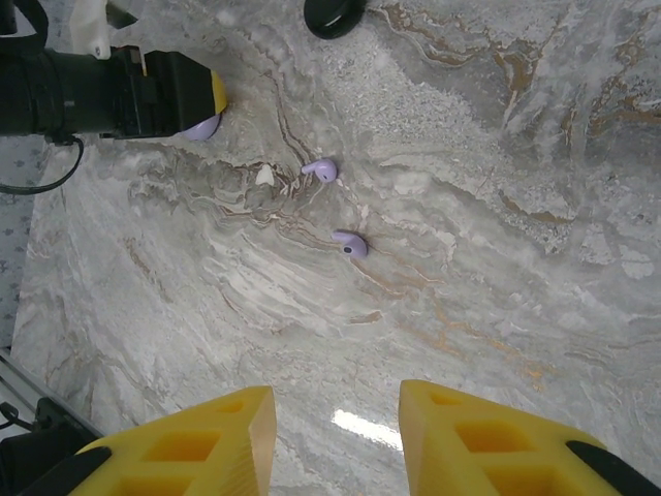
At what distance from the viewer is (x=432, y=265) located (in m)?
0.243

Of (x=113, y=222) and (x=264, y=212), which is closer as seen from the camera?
(x=264, y=212)

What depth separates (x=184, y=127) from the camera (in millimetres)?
322

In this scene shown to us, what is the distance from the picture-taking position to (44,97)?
0.860 feet

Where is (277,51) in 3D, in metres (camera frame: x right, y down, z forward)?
(-0.047, -0.168, 0.342)

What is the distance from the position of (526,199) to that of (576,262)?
1.62 inches

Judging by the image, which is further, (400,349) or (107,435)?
(107,435)

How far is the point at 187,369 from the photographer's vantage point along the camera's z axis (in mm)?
372

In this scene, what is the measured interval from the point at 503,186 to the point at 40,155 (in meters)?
0.771

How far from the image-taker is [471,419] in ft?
0.233

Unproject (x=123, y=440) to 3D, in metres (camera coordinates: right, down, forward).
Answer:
(-0.035, 0.032, 0.067)

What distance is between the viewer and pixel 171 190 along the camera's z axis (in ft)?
1.364

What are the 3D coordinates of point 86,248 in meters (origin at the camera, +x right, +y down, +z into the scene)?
(-0.318, 0.000, 0.518)

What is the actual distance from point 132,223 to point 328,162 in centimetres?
28.3

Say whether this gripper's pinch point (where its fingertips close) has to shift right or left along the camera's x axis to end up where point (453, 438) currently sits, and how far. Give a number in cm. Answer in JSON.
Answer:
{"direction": "right", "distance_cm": 1.9}

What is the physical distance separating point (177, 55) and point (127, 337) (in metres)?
0.297

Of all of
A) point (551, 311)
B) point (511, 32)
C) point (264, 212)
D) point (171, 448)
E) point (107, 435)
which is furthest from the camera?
point (107, 435)

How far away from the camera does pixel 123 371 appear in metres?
0.437

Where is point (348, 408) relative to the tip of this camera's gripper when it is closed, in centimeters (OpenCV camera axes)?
(1.0, 7.1, 17.4)

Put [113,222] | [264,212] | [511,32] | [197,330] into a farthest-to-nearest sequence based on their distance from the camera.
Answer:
1. [113,222]
2. [197,330]
3. [264,212]
4. [511,32]

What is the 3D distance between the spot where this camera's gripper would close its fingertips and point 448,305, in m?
0.157

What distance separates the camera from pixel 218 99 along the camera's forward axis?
1.130ft

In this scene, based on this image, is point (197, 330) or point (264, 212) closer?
point (264, 212)

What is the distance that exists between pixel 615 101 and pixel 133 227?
0.447 meters

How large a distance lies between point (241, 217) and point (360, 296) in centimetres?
13.8

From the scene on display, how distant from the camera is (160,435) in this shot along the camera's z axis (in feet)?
0.228

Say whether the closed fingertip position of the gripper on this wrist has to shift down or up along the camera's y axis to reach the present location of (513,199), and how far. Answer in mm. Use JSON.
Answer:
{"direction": "up", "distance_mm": 62}
